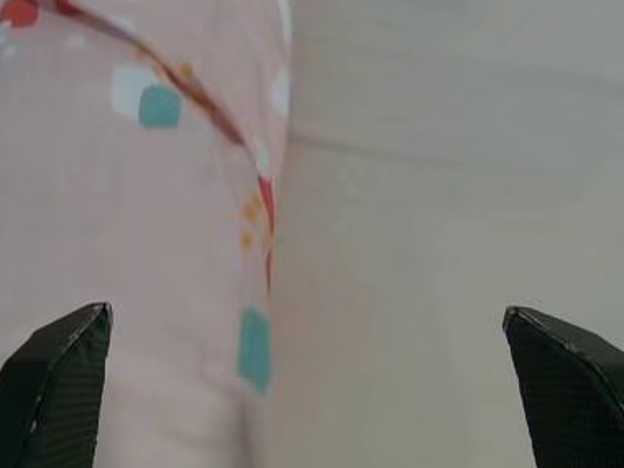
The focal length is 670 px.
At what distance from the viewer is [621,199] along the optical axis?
41.6cm

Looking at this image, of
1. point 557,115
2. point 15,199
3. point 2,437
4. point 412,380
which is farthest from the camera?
point 557,115

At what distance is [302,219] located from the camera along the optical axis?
406 mm

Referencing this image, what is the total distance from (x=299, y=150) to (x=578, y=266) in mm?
180

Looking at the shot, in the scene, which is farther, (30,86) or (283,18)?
(283,18)

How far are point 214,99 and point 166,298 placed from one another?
4.72 inches

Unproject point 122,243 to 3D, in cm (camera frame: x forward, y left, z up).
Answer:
(26.4, 7.7, -0.4)

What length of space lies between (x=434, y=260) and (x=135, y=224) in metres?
0.186

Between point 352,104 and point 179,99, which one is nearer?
point 179,99

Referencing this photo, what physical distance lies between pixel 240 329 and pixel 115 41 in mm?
167

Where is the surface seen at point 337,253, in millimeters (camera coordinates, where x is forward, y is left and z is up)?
(392, -14, -12)

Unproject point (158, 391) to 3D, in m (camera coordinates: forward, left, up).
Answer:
(0.236, 0.056, -0.057)

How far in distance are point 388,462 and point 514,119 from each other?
0.244 metres

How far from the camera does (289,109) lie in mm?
456

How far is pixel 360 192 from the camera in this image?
0.417 metres

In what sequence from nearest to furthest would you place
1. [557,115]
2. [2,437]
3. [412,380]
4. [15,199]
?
[2,437] → [15,199] → [412,380] → [557,115]

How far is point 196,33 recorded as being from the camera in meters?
0.351

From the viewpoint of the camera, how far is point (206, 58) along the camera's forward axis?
1.133ft

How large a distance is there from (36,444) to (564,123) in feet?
1.420

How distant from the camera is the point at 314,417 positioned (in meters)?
0.338

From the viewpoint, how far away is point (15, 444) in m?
0.072

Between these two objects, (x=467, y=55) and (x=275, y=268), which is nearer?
(x=275, y=268)

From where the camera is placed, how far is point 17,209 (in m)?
0.264
